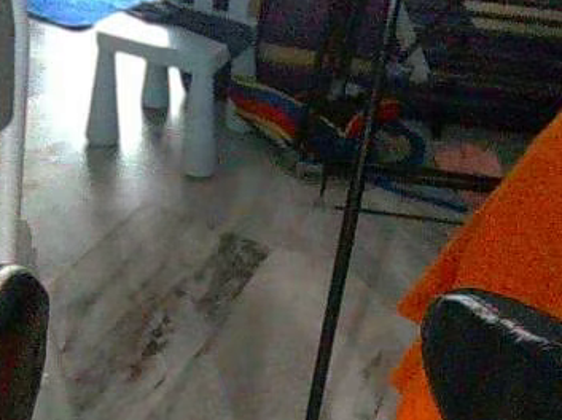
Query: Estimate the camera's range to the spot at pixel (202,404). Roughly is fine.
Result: The camera is 36 in from the spot at pixel (202,404).
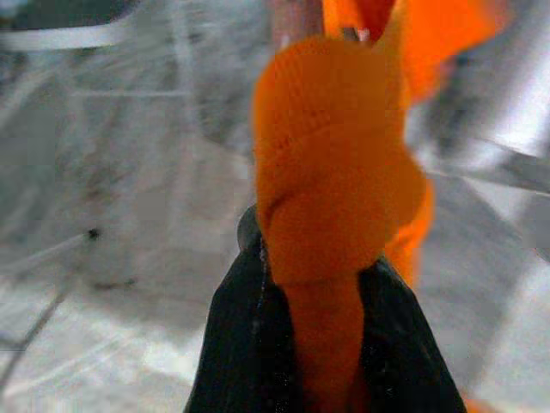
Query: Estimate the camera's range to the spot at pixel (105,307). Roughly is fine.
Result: The camera is 32 in from the spot at pixel (105,307).
